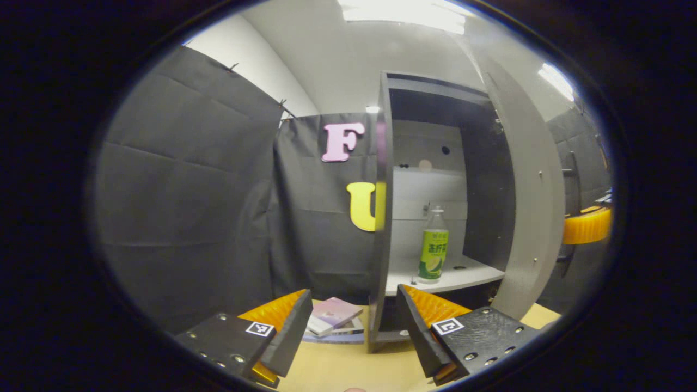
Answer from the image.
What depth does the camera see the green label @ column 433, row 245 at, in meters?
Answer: 0.362 meters
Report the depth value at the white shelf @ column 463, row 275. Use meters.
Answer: 0.378 meters
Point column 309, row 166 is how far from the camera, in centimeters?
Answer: 108.5 centimeters
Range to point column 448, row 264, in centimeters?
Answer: 49.1 centimeters
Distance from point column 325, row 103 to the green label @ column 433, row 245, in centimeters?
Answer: 313.0 centimeters
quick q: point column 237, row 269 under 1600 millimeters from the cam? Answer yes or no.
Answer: yes
